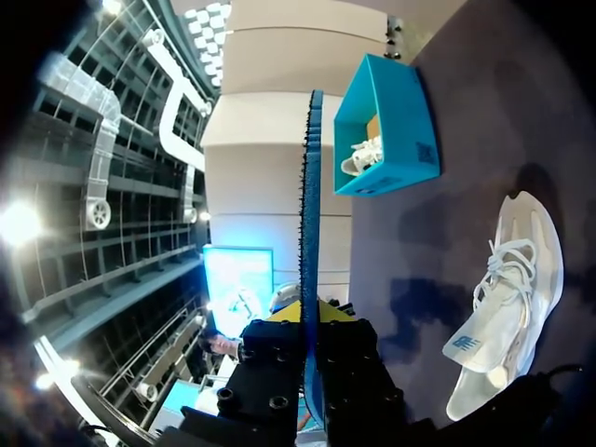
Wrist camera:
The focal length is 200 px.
| direct distance the shoebox at (382, 130)–the surface at (168, 196) (meters) | 6.91 |
| direct distance the surface at (180, 161)–the surface at (197, 138) (meters) | 1.21 |
| direct distance the surface at (430, 161)–the surface at (328, 244) (meters) | 1.71 |
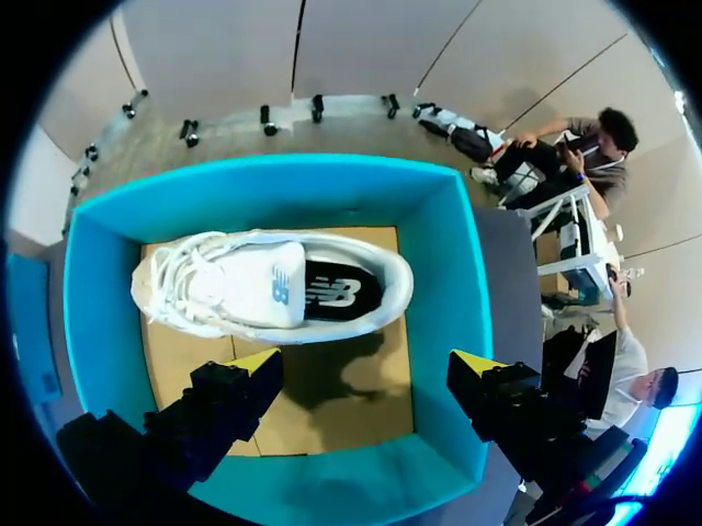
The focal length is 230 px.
| direct distance the surface at (354, 82)–the shoe at (269, 287) (meters) | 1.42 |
| direct distance the surface at (239, 418)–the surface at (364, 237) (meters) | 0.24 |
| direct distance the surface at (339, 306)–the surface at (298, 115) (meters) | 1.40 |
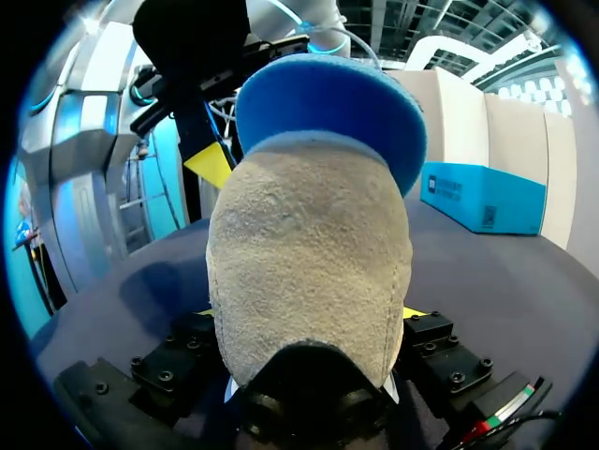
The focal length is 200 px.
| direct distance the shoe at (309, 271)–the surface at (417, 83) (meters) | 2.01 |
| direct distance the surface at (163, 177)–the surface at (422, 285) (meters) | 1.86 |
| direct distance the surface at (473, 239)–the surface at (347, 232) (meters) | 0.37 |
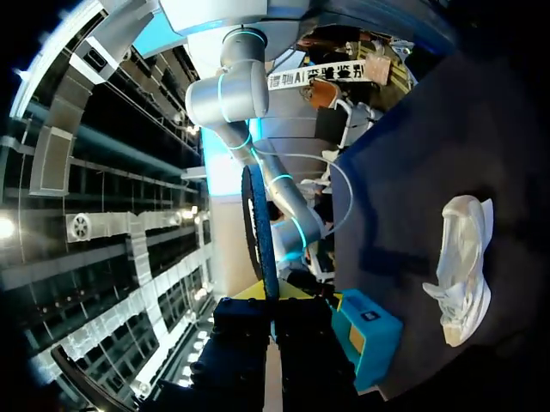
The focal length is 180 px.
| direct distance the surface at (131, 196)–the surface at (378, 93) (meters) | 5.00 |
| direct distance the surface at (129, 263)–the surface at (129, 153) (meters) | 2.43 |
| direct distance the surface at (137, 252)–the surface at (321, 133) (meters) | 3.99 |
